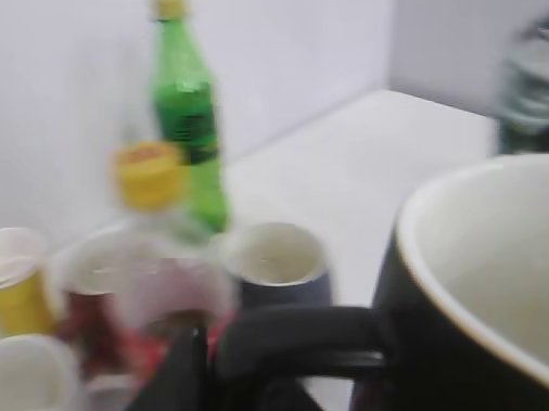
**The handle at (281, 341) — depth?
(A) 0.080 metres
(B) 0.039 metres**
A

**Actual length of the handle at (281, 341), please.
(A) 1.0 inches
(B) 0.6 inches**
A

